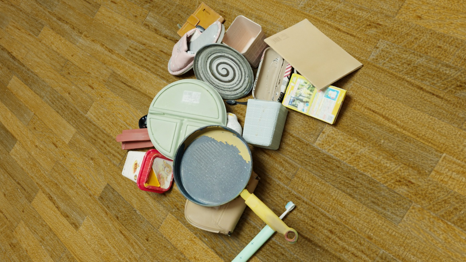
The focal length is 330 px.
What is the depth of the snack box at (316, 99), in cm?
83.3
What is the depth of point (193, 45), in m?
0.94
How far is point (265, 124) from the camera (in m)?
0.81
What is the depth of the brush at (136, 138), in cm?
102.0
